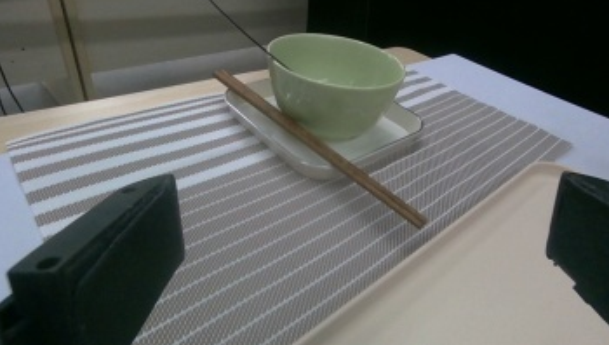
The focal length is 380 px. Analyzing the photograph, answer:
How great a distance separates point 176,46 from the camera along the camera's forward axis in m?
1.539

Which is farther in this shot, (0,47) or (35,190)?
(0,47)

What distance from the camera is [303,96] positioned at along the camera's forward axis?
290 millimetres

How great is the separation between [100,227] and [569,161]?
0.424 meters

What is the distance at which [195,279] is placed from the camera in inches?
8.33

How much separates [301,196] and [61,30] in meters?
1.319

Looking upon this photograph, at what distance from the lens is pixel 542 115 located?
0.443 m

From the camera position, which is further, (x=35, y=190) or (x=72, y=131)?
(x=72, y=131)

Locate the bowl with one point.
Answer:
[333,82]

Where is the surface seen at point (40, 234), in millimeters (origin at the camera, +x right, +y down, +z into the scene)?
(-151, 35, 225)

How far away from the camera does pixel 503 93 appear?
487 millimetres

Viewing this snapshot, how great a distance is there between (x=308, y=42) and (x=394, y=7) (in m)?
1.212

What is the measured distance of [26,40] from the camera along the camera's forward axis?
1186mm

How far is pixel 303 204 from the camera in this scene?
0.884 ft

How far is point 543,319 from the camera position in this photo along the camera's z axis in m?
0.209

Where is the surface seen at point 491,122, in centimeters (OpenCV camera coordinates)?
(21.1, -5.6, 40.9)

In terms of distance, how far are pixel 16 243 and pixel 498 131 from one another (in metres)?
0.420

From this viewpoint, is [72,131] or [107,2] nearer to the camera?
[72,131]
